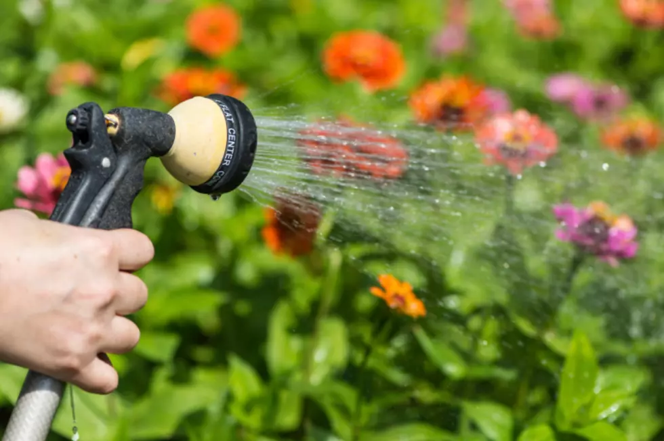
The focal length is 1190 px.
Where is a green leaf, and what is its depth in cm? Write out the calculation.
Location: (576, 379)
Endpoints: (566, 427), (585, 335)
Apparent size = √((585 − 566)² + (427 − 335)²) = 94 px
Physical size ≈ 6.7 cm
Distance = focal length × physical size ÷ apparent size = 1190 × 6.7 ÷ 94 = 84.8 cm
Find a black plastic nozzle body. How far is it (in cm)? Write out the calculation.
Location: (109, 164)
Endpoints: (75, 224), (140, 109)
Apparent size = √((140 − 75)² + (224 − 109)²) = 132 px
Physical size ≈ 7.3 cm
Distance = focal length × physical size ÷ apparent size = 1190 × 7.3 ÷ 132 = 65.8 cm
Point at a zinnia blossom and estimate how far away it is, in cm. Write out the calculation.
Location: (351, 151)
Endpoints: (297, 141), (407, 160)
Apparent size = √((407 − 297)² + (160 − 141)²) = 112 px
Physical size ≈ 8.3 cm
Distance = focal length × physical size ÷ apparent size = 1190 × 8.3 ÷ 112 = 88.2 cm
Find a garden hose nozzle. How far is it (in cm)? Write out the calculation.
Location: (204, 141)
Endpoints: (106, 118), (254, 153)
Apparent size = √((254 − 106)² + (153 − 118)²) = 152 px
Physical size ≈ 8.8 cm
Distance = focal length × physical size ÷ apparent size = 1190 × 8.8 ÷ 152 = 68.9 cm
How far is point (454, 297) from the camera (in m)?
0.948
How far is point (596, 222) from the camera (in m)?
0.916
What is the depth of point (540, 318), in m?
0.964
